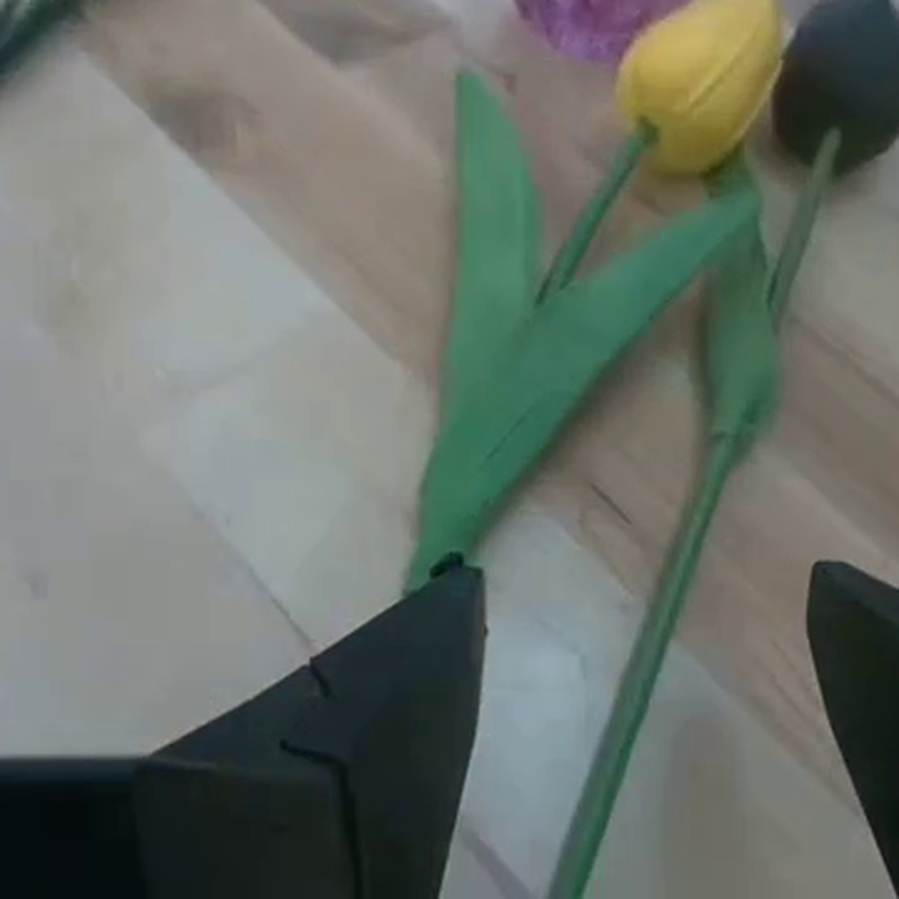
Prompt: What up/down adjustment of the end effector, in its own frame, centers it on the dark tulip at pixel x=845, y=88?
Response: Up: 70 mm.

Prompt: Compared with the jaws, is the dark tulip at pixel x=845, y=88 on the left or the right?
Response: Right.

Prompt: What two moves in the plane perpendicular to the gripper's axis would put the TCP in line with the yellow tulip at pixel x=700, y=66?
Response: Right: 17 mm and up: 73 mm.

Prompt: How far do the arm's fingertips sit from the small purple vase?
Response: About 170 mm.

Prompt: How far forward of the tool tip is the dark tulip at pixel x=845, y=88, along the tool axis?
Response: About 117 mm.

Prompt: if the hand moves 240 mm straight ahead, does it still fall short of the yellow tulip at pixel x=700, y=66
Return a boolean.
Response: False

